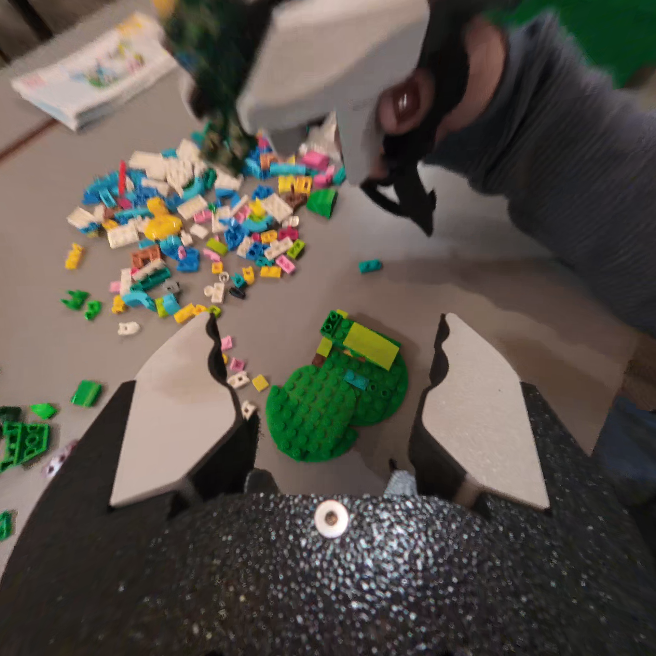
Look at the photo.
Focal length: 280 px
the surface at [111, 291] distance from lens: 223 mm.
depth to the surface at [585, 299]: 197 mm.
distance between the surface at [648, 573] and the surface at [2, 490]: 298 mm.
